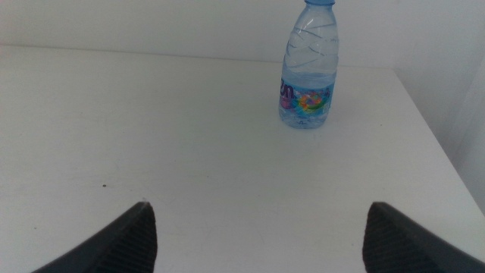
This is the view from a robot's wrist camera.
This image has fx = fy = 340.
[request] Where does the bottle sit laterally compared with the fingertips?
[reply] right 2.7 inches
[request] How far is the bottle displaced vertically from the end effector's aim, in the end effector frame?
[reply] up 0.3 inches
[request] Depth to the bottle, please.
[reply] 15.5 inches
